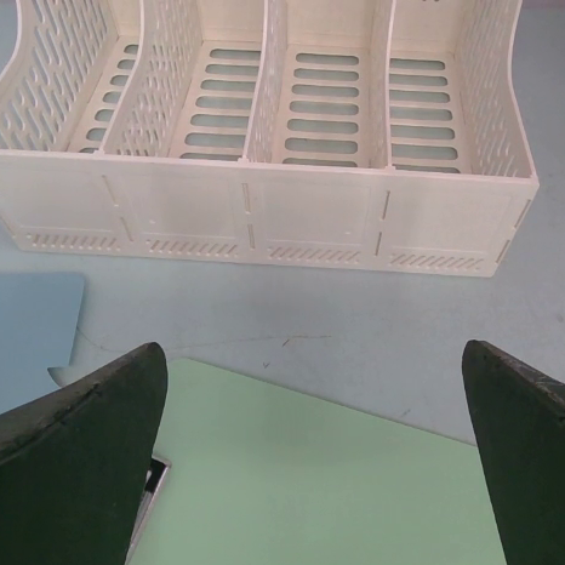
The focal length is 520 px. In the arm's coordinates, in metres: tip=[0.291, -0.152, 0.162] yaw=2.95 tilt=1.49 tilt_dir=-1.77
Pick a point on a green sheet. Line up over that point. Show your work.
Green sheet: pixel (319, 494)
Where the gripper would land: (303, 491)
Error right in the image ≈ 0.008 m
Error up in the image ≈ -0.001 m
Image right, in the arm's axes = (cos(yaw), sin(yaw)) = (cos(2.95), sin(2.95)) = (-0.982, 0.190)
Image up, in the arm's axes = (-sin(yaw), cos(yaw)) = (-0.190, -0.982)
Move = error right * image right + error up * image up = 0.008 * (-0.982, 0.190) + (-0.001) * (-0.190, -0.982) = (-0.008, 0.003) m
Goal = tip + move = (0.291, -0.152) + (-0.008, 0.003) = (0.283, -0.149) m
Length of the move = sqrt((-0.008)^2 + 0.003^2) = 0.009 m
Lined up to begin with (within 0.02 m)? 0.009 < 0.02, so yes
